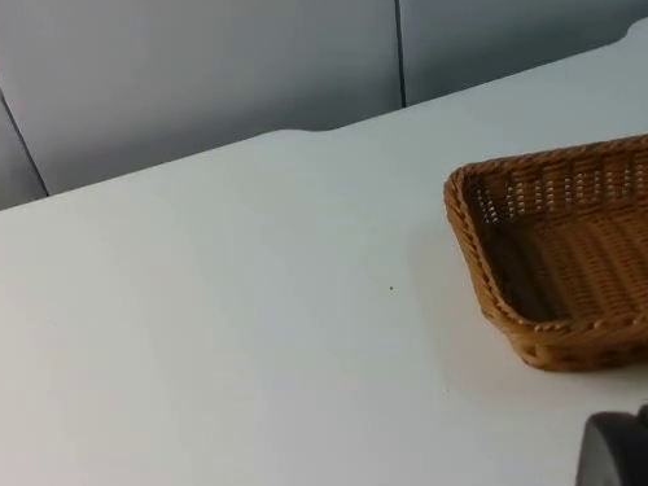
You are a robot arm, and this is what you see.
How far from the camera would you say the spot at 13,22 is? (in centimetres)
73.2 cm
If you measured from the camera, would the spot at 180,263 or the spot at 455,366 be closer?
The spot at 455,366
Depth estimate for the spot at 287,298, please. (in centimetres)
63.3 cm
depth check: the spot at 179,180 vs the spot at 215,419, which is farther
The spot at 179,180
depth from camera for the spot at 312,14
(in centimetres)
81.5 cm
